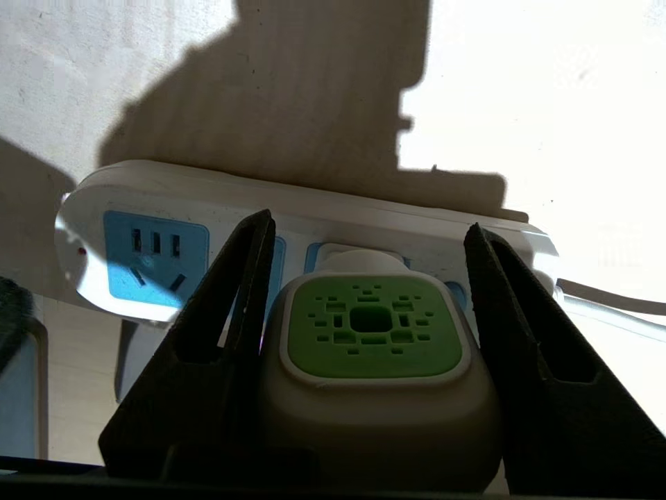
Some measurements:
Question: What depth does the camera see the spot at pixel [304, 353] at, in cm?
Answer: Its depth is about 7.8 cm.

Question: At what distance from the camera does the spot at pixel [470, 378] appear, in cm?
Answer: The camera is 7.7 cm from the spot at pixel [470, 378].

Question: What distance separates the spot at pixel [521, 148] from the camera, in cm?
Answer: It's 16.6 cm away.

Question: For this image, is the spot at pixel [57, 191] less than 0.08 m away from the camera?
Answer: No.

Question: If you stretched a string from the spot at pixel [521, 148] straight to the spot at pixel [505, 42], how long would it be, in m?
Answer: My estimate is 0.038 m.

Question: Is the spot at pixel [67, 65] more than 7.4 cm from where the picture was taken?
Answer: Yes.

